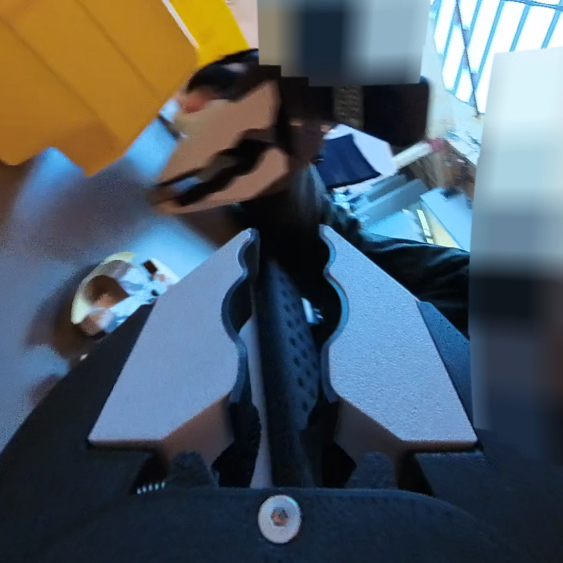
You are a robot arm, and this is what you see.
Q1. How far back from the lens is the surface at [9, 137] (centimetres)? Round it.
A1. About 15 cm

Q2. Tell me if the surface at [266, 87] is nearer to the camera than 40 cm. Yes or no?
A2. Yes

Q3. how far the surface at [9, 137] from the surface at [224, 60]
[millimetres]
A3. About 156 mm

